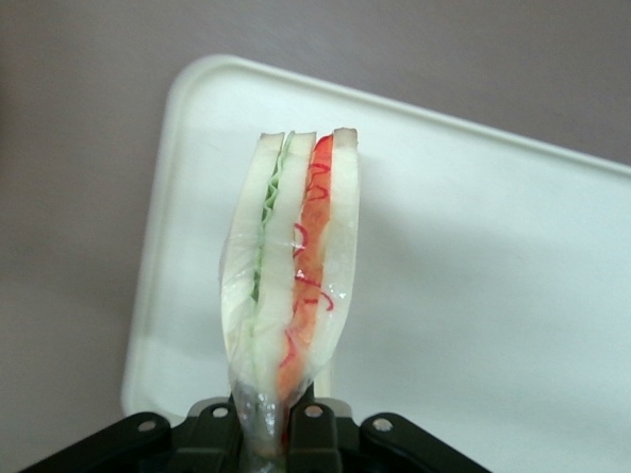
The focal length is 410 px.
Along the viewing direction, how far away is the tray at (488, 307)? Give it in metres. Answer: 0.270
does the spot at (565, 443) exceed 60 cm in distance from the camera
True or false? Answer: false
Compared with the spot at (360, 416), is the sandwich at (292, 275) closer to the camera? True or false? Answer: true
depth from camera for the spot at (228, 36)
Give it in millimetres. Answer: 241
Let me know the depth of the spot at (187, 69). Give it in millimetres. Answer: 245
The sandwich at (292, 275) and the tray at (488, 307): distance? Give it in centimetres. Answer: 18.0
